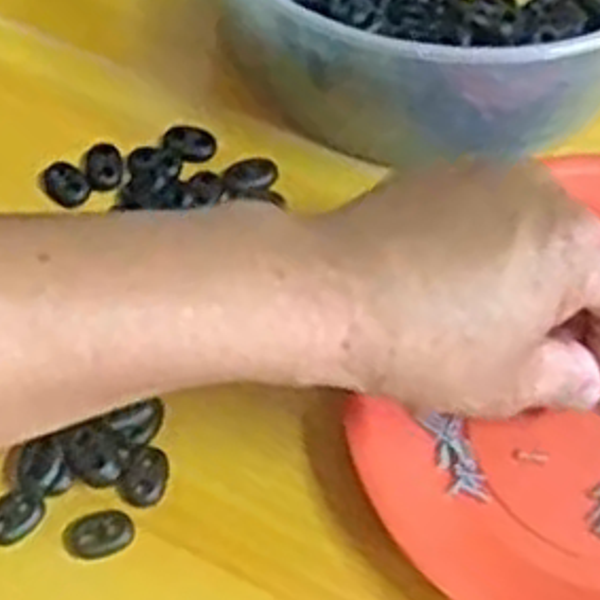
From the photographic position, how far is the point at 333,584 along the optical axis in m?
0.444

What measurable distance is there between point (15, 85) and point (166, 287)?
243 mm

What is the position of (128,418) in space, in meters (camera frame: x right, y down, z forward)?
(-0.062, 0.043, 0.466)

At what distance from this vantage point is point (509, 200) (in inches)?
15.73

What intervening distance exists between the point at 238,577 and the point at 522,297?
14.2 cm

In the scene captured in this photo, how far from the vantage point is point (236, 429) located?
1.546 feet

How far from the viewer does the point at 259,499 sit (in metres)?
0.458

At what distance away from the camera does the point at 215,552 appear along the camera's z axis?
1.473 feet

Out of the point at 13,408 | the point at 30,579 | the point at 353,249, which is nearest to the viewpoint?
the point at 13,408

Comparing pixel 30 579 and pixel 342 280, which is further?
pixel 30 579

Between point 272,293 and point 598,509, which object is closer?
point 272,293

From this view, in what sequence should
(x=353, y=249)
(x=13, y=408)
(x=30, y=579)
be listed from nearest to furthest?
(x=13, y=408) → (x=353, y=249) → (x=30, y=579)

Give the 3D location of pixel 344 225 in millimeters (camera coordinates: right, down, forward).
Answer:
(13, -22, 391)

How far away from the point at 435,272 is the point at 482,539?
0.116m

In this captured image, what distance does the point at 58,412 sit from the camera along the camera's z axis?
1.140 feet

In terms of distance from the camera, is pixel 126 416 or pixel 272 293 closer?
pixel 272 293

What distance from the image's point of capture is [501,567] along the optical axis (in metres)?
0.447

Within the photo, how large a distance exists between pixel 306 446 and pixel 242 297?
129 mm

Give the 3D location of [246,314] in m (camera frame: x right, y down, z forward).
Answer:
(-0.014, 0.004, 0.353)

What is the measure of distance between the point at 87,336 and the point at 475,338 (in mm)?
114

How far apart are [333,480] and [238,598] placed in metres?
0.054

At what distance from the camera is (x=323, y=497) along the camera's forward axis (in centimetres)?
46.0

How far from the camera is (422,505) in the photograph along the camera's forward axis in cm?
45.3
